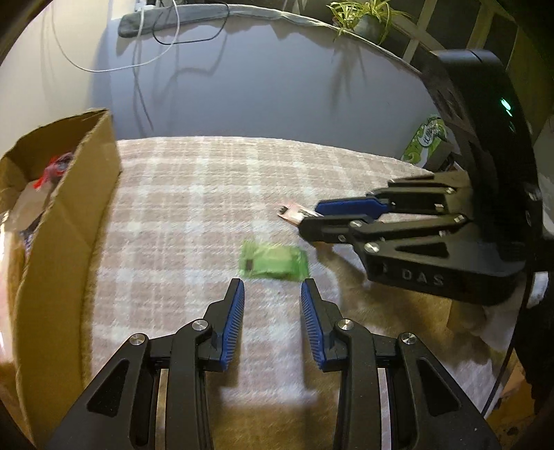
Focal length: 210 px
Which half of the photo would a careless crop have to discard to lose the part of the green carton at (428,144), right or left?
right

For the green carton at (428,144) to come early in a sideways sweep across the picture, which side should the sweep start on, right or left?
right

